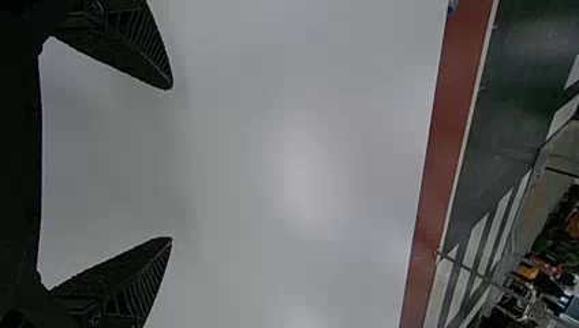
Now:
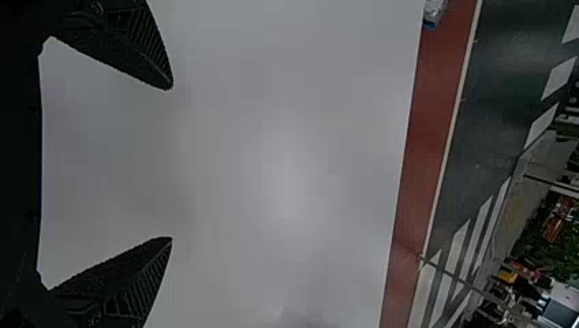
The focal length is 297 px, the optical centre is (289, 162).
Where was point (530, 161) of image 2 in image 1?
[552, 153]
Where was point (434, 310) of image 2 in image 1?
[452, 306]
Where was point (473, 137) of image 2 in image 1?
[492, 128]
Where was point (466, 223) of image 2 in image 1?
[485, 217]
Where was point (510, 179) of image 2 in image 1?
[530, 172]
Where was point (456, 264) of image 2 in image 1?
[474, 258]
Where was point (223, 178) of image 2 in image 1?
[245, 152]
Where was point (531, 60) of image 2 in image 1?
[555, 46]
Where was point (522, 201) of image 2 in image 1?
[543, 194]
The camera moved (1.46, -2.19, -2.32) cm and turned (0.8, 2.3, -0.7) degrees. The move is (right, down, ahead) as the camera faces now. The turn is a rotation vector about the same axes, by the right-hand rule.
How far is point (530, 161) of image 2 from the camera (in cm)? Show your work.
In image 1: (552, 153)
Lens distortion: small
Corrected for the turn = (552, 153) rotated by (-0.8, -2.3, 0.7) degrees = (531, 160)
Parallax in x = 531 - 530 = 1 px, too small to triangulate
Depth ≈ 606.7 cm
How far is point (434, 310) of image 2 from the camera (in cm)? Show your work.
In image 1: (452, 306)
Lens distortion: small
Corrected for the turn = (452, 306) rotated by (-0.8, -2.3, 0.7) degrees = (436, 310)
Parallax in x = 436 - 434 = 2 px, too small to triangulate
Depth ≈ 454.1 cm
